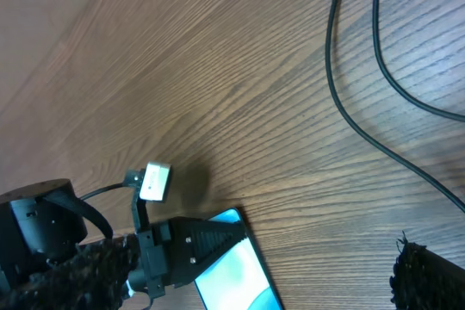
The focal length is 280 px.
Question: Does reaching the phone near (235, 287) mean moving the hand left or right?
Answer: Left

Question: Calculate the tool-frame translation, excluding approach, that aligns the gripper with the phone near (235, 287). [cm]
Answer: 3.6 cm left; 21.3 cm down

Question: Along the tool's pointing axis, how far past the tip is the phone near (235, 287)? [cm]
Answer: Around 16.6 cm

